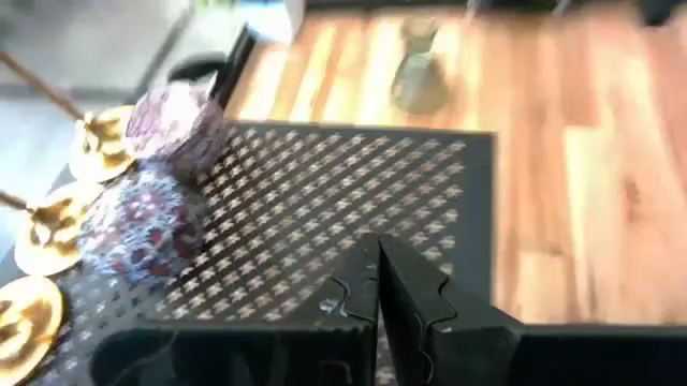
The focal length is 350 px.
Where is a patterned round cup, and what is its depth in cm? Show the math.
Location: (140, 242)
Edge pixels: (108, 273), (182, 185)
Apparent size = sqrt((182 - 108)^2 + (273 - 185)^2) = 115 px
True size: about 5.4 cm
Distance = focal length * true size / apparent size = 350 * 5.4 / 115 = 16.4 cm
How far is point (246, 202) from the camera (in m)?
0.21
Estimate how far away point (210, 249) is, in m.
0.20
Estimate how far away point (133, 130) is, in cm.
19.8
